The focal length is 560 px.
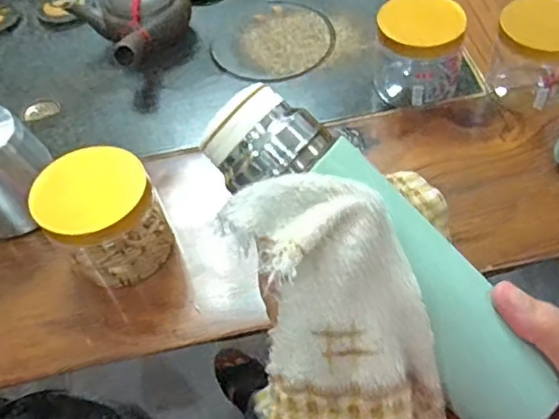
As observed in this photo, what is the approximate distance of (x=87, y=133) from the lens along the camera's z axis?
1.909 feet

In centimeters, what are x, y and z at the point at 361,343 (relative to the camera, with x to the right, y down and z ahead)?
(3.9, 6.2, 25.3)

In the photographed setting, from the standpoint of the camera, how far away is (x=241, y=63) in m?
0.623

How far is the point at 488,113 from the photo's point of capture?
54.4 centimetres

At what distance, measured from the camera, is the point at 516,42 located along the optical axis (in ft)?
1.631

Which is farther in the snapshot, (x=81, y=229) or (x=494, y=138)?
(x=494, y=138)

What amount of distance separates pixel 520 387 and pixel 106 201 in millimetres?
308

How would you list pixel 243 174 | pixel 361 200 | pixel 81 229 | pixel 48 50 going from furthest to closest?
pixel 48 50 > pixel 81 229 > pixel 243 174 > pixel 361 200

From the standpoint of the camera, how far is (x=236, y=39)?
64.7 cm

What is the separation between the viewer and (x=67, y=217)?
0.420 meters

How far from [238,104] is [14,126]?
0.888 feet

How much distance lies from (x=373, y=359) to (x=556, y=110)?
0.397 meters

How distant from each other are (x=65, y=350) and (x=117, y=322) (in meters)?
0.040

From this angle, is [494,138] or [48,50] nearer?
[494,138]

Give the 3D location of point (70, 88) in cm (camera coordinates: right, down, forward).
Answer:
(-21.8, -12.7, 63.3)

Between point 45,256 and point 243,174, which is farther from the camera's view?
point 45,256

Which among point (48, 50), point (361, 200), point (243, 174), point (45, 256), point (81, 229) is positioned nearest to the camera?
point (361, 200)

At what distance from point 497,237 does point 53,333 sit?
362mm

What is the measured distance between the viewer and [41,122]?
0.601 meters

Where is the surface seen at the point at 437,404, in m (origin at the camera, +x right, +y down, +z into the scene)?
(0.084, 0.103, 0.282)

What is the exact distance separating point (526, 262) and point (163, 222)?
0.987 feet

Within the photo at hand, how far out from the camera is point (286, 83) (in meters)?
0.599

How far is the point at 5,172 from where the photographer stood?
1.604ft
